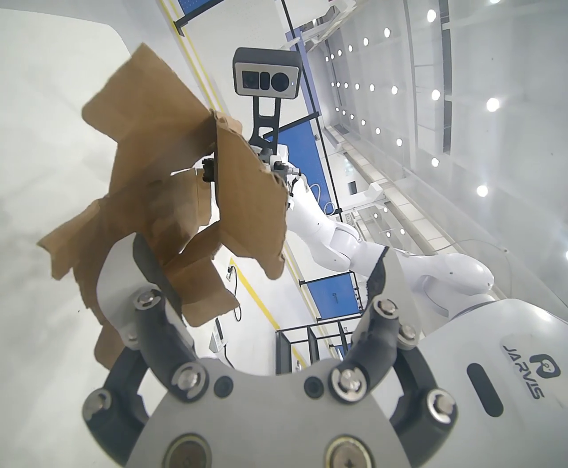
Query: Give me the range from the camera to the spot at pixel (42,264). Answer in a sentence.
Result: The depth of the spot at pixel (42,264) is 20.7 centimeters.
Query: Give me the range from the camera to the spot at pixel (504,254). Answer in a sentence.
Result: The depth of the spot at pixel (504,254) is 351.6 centimeters.
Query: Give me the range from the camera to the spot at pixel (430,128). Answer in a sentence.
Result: The depth of the spot at pixel (430,128) is 434.9 centimeters.
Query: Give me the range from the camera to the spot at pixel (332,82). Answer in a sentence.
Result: The depth of the spot at pixel (332,82) is 615.8 centimeters.
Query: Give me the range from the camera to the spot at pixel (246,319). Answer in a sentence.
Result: The depth of the spot at pixel (246,319) is 190.2 centimeters.
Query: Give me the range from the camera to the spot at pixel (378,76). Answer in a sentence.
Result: The depth of the spot at pixel (378,76) is 513.3 centimeters.
